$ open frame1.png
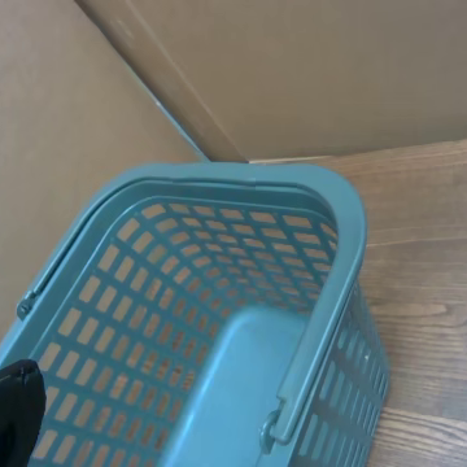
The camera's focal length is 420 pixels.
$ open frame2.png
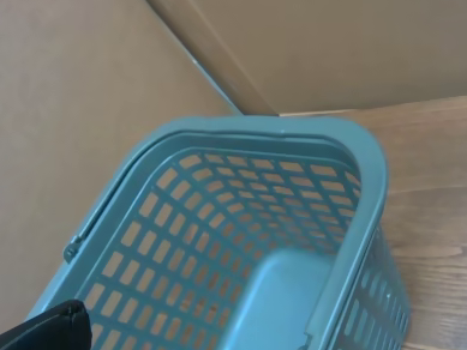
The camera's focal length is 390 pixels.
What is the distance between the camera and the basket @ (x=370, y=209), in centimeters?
24.2 cm.
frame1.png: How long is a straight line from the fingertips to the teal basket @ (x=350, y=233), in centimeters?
17.2 cm.
